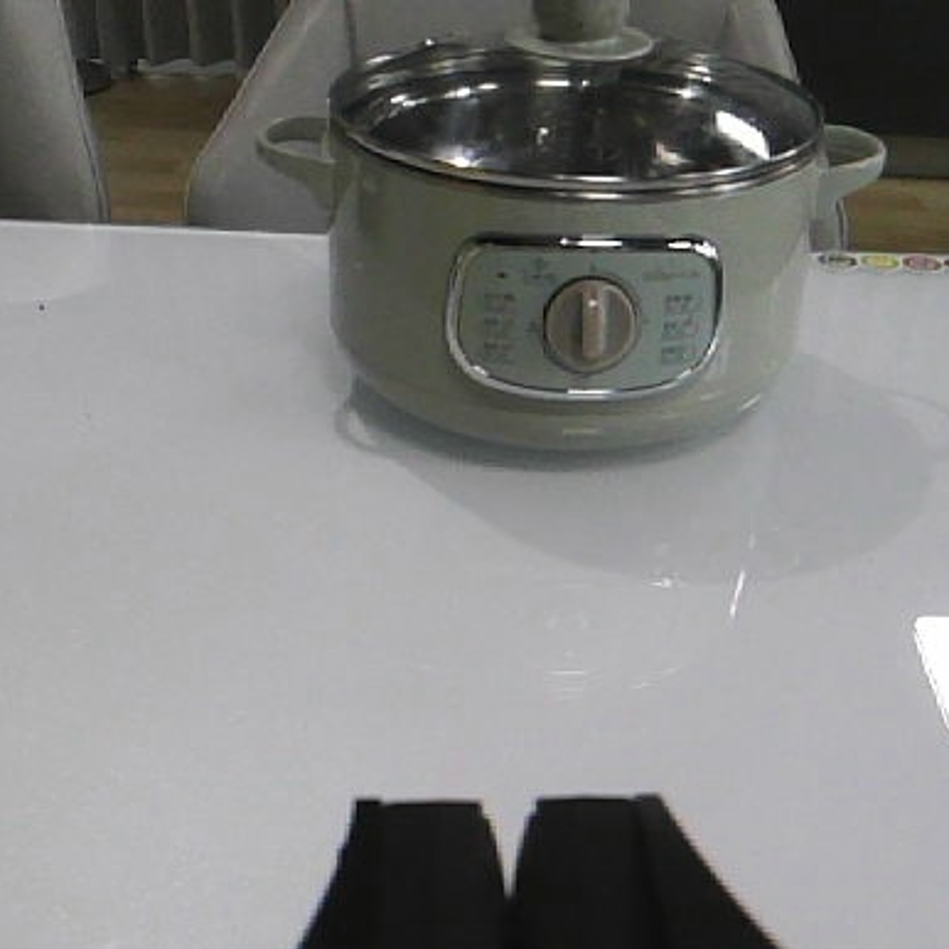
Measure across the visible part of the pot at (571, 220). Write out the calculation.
Actual span: about 28.1 cm
Edge pixels: (265, 132), (797, 316)
Span in the image = sqrt((797 - 265)^2 + (316 - 132)^2) = 563 px
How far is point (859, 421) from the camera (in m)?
0.646
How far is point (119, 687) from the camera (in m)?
0.460
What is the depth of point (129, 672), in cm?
46.6
